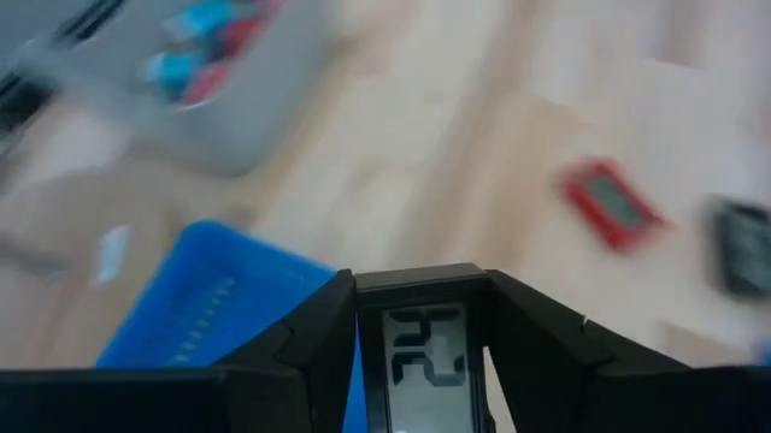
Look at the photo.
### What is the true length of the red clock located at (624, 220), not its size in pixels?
2.5 inches end to end.

